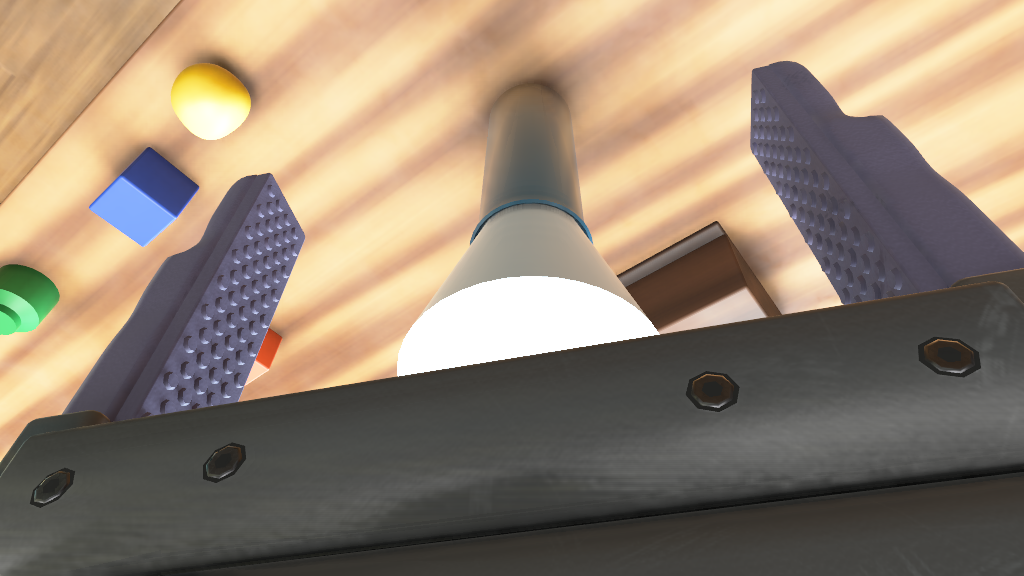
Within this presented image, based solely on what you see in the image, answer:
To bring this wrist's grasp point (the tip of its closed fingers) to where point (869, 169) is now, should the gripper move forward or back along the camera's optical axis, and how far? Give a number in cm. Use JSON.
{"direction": "back", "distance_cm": 5.1}

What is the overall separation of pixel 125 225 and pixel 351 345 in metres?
0.192

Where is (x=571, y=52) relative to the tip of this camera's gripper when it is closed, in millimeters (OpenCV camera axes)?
(36, -109, 226)

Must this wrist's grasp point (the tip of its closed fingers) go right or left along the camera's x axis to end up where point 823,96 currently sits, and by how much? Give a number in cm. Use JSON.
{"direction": "right", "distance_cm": 6.0}

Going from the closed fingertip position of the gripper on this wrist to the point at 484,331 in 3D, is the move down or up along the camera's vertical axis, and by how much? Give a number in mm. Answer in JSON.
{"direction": "down", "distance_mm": 45}

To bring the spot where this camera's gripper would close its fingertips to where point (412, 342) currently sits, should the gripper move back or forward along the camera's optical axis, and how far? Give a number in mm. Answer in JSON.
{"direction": "forward", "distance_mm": 74}

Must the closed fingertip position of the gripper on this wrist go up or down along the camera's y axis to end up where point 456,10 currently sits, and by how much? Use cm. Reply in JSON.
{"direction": "up", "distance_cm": 12.8}

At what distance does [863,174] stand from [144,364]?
0.392 feet

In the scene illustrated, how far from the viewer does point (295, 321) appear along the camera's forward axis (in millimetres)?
521

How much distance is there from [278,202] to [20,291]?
449 mm

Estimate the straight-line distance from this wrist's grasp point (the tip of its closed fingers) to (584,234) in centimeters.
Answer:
12.7

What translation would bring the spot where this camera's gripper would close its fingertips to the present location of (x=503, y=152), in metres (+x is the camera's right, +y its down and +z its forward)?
(-0.003, -0.039, 0.176)

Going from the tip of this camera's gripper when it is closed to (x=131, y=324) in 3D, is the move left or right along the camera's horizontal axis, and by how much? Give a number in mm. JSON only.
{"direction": "left", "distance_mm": 68}

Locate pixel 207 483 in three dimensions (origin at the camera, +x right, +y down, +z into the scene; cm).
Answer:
(-3.1, 2.0, 6.5)

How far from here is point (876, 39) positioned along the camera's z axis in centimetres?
36.7

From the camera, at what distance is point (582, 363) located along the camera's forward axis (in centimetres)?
6.6

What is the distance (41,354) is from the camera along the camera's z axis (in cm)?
55.2

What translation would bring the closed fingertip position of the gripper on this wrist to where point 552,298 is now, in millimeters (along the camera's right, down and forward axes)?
(14, 34, 59)

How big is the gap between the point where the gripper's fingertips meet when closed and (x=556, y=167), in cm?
16.6

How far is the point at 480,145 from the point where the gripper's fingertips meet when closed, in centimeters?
27.4
